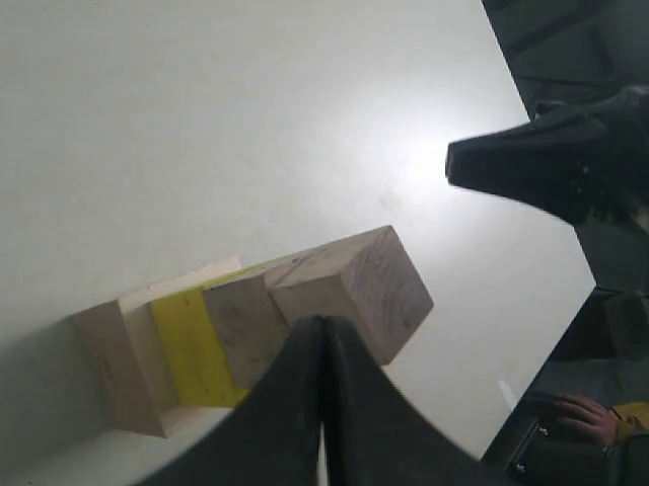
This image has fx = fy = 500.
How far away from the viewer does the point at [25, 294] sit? about 312 millimeters
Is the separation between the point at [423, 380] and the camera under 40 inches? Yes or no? yes
